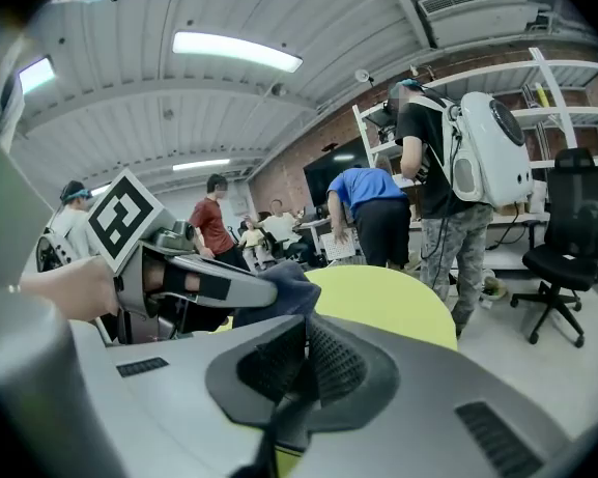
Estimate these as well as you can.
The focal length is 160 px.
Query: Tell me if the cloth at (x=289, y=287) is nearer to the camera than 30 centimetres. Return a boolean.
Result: true
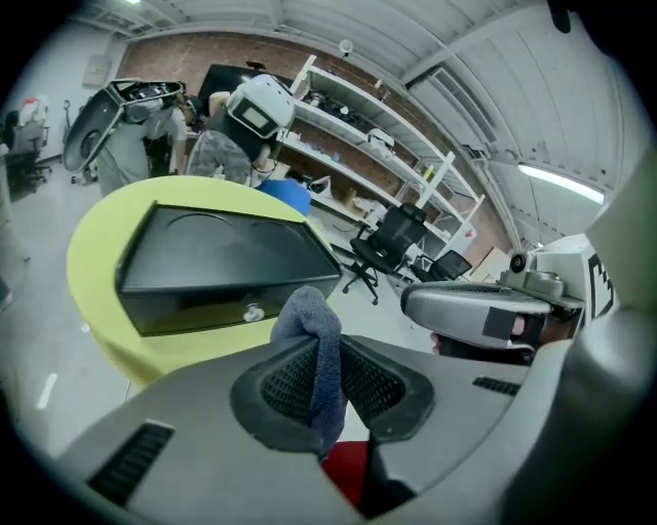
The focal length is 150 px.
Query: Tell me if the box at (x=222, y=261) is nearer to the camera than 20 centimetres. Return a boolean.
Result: true
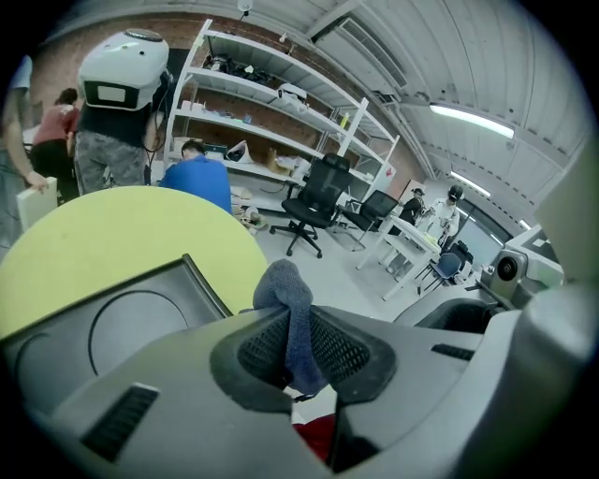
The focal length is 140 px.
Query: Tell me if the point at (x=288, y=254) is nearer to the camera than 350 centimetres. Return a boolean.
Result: true
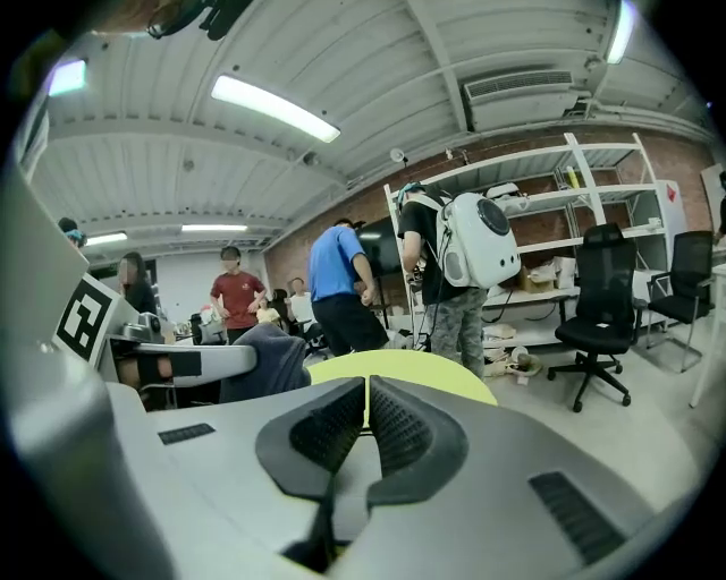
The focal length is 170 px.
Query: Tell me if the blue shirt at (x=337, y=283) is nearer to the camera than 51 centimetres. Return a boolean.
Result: false
